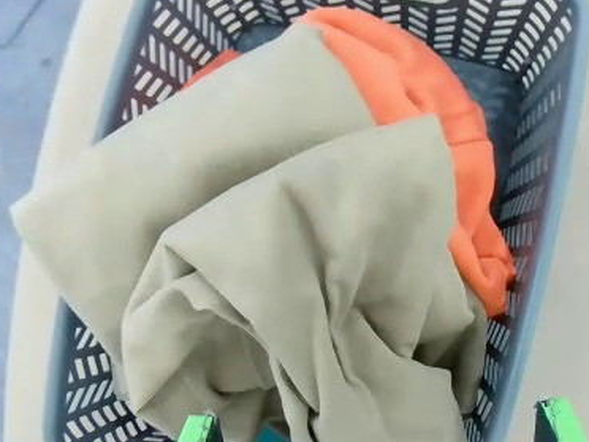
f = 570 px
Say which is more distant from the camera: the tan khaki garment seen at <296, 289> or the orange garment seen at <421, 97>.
the orange garment
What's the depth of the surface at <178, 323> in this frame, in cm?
21.4 centimeters
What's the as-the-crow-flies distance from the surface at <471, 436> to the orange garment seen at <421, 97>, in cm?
16.9 centimeters
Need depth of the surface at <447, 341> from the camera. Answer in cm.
23.7 centimeters
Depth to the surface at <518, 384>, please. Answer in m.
0.227 meters
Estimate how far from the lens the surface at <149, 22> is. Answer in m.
0.284 meters
